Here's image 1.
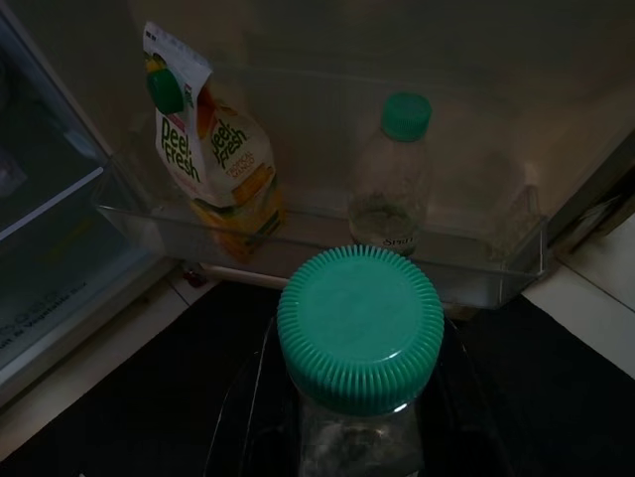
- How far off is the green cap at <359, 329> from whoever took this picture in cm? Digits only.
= 6.9
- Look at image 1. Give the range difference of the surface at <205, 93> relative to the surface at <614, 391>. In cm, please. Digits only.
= -21.5
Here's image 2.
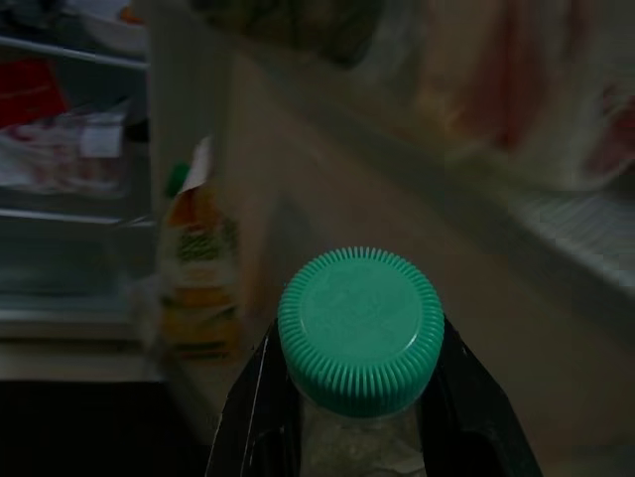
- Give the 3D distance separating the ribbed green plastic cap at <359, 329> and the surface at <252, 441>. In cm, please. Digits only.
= 2.6
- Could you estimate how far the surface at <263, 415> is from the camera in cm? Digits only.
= 7.1
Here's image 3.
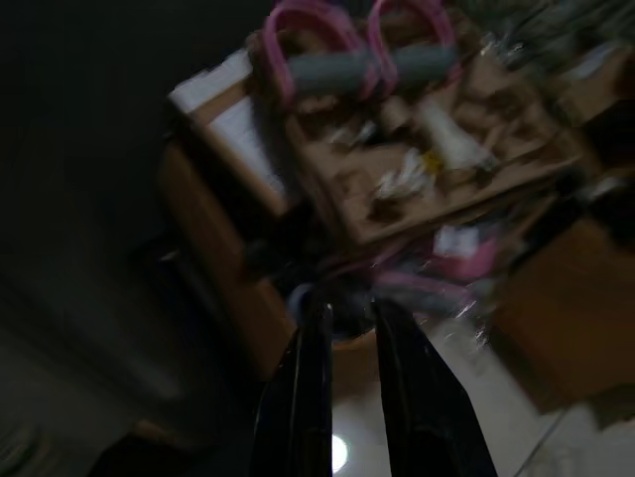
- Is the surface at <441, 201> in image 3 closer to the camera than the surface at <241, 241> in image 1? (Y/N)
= N
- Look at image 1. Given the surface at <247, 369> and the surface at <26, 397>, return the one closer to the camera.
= surface at <247, 369>
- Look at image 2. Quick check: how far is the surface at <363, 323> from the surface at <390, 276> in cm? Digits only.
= 1.3
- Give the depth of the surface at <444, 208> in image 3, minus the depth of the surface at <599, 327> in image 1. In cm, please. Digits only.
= -12.0
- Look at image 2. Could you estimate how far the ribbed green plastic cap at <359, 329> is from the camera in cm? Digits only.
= 7.1
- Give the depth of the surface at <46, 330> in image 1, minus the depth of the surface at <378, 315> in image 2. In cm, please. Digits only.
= 30.0
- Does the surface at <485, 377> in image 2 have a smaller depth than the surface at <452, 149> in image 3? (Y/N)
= Y
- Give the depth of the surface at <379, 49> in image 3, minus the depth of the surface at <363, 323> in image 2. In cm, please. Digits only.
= 19.9
